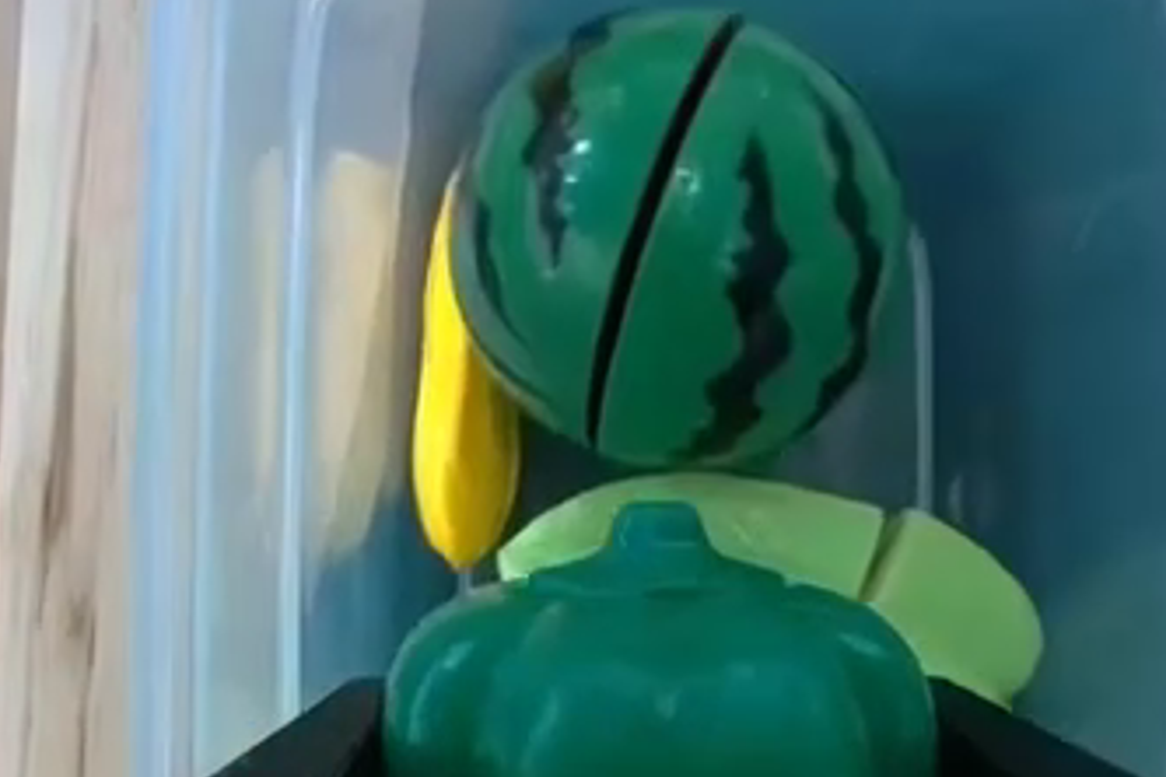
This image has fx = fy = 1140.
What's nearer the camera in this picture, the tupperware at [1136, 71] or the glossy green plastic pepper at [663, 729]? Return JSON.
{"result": "glossy green plastic pepper"}
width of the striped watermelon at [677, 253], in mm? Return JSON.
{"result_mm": 56}
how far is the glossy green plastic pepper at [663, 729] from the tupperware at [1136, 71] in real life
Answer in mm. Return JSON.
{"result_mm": 117}
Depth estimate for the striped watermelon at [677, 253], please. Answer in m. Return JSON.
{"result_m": 0.132}
